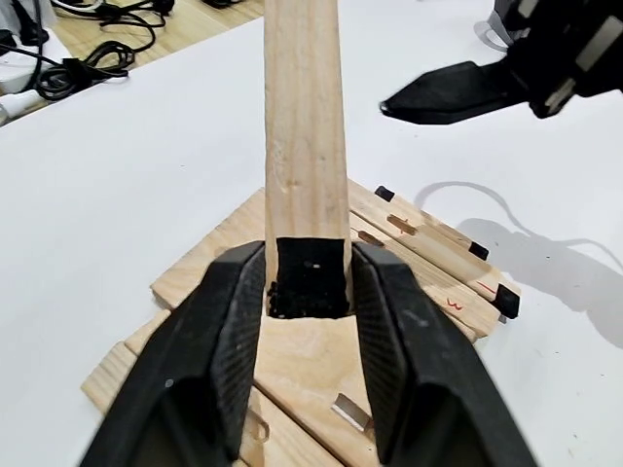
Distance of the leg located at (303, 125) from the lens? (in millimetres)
107
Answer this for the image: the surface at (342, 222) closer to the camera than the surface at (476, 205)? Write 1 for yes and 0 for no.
1
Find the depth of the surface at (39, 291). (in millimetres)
250
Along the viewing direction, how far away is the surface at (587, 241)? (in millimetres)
343
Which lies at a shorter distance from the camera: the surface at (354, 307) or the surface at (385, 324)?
surface at (385, 324)
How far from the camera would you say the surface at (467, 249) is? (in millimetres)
279
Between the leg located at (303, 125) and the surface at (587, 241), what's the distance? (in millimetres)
405
